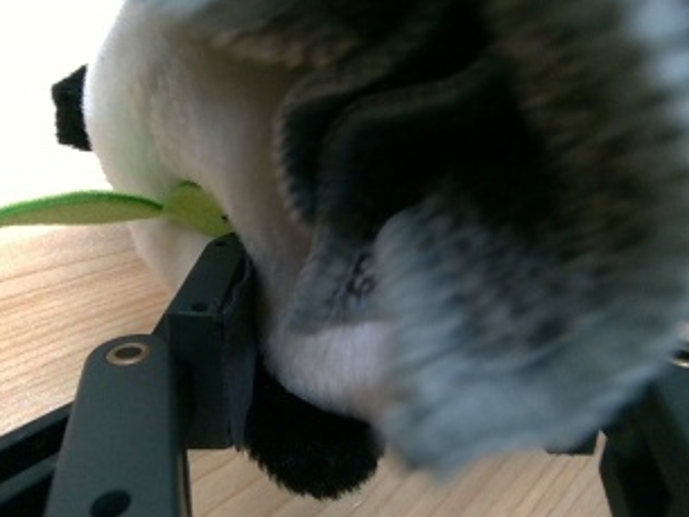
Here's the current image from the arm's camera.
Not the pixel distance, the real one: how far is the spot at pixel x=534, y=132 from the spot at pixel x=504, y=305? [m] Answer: Approximately 0.025 m
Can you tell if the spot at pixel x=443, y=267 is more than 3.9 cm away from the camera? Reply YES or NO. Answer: YES
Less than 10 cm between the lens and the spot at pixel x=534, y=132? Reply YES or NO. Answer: YES
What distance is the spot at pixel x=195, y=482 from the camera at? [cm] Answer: Approximately 13.3 cm
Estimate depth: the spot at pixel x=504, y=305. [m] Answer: Approximately 0.074 m
